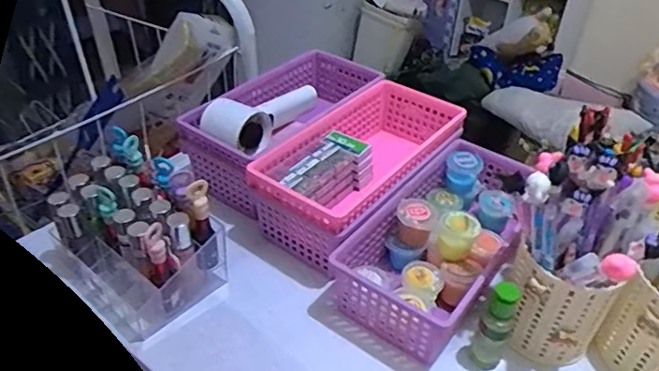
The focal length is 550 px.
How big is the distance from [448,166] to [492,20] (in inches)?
78.62

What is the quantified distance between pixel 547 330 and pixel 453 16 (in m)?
2.130

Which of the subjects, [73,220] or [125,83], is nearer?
[73,220]

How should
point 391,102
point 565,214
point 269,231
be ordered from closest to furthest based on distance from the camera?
point 565,214 → point 269,231 → point 391,102

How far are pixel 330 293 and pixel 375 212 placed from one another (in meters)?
0.088

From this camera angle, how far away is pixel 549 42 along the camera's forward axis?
2097 millimetres

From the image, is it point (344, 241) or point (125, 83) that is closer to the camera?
point (344, 241)

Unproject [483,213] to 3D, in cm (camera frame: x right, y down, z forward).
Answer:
(16.4, 2.9, 58.4)

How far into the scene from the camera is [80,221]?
1.586 feet

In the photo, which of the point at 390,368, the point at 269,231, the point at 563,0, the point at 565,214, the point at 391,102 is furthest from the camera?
the point at 563,0

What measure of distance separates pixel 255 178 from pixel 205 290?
0.114m

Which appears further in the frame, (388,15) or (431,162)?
(388,15)

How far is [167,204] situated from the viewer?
46.4cm

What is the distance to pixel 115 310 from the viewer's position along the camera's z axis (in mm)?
490

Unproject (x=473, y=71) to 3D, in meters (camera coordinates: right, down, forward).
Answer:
(0.561, -0.444, 2.138)

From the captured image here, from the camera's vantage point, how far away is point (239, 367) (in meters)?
0.454

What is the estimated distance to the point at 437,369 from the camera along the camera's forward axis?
0.464 metres

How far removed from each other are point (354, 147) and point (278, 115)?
9.6 centimetres

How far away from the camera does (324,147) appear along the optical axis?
57.0 centimetres

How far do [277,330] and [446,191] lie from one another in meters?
0.235

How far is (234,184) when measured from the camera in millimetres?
573

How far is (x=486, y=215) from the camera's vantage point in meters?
0.584

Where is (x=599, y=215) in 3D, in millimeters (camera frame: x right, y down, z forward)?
(208, 23, 421)
